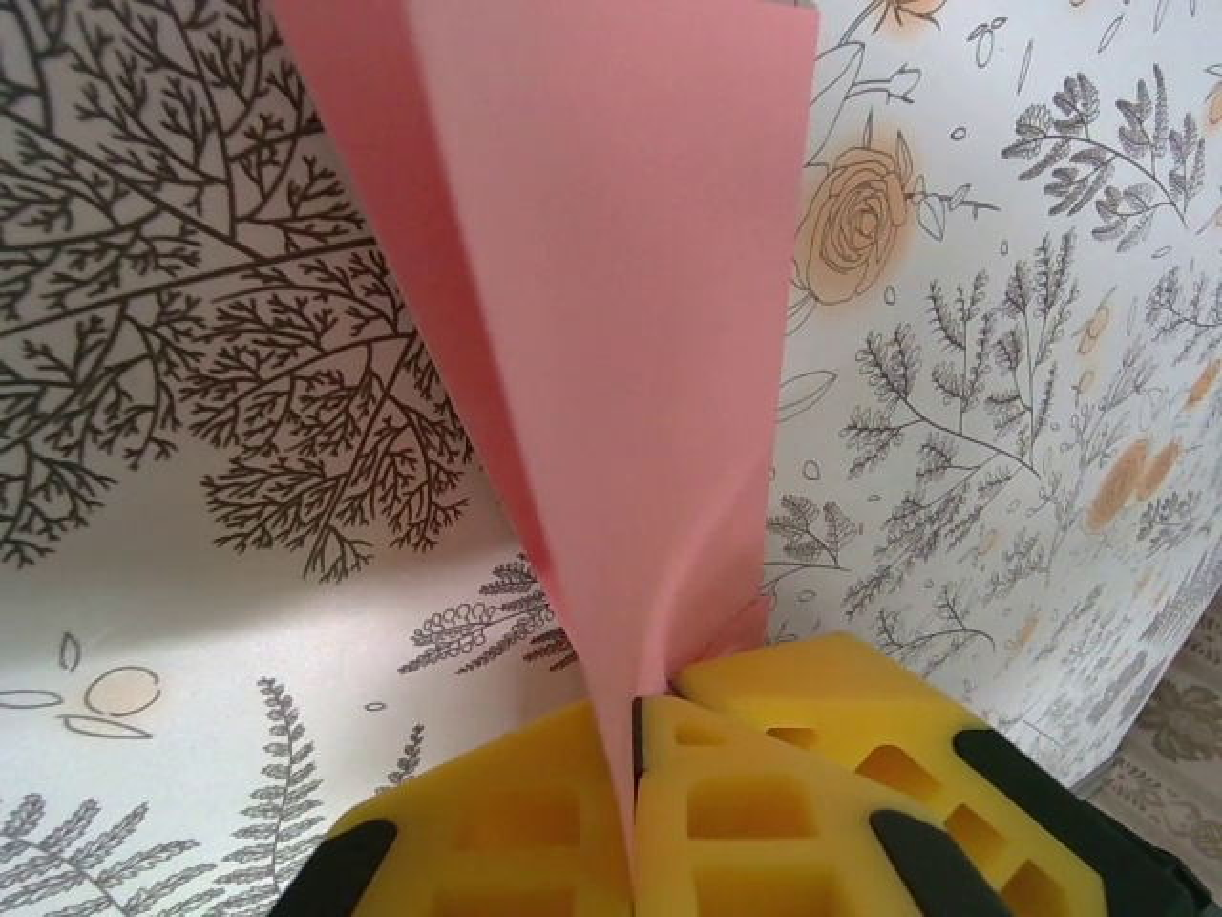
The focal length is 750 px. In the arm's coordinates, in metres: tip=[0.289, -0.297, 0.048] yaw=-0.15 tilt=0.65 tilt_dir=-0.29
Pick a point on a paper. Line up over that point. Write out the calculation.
Paper: at (579, 170)
Going straight down, the gripper lands at: (505, 597)
Offset right in the image ~ 0.011 m
Offset up in the image ~ 0.063 m
Image right, in the arm's axes = (cos(yaw), sin(yaw)) = (cos(-0.15), sin(-0.15)) = (0.989, -0.149)
Image up, in the arm's axes = (-sin(yaw), cos(yaw)) = (0.149, 0.989)
Move = offset right * image right + offset up * image up = 0.011 * (0.989, -0.149) + 0.063 * (0.149, 0.989) = (0.020, 0.061) m
Target = tip + move = (0.289, -0.297) + (0.020, 0.061) = (0.309, -0.236) m
Length of the move = sqrt(0.020**2 + 0.061**2) = 0.064 m
Lined up to begin with (within 0.02 m)? 0.064 >= 0.02, so no
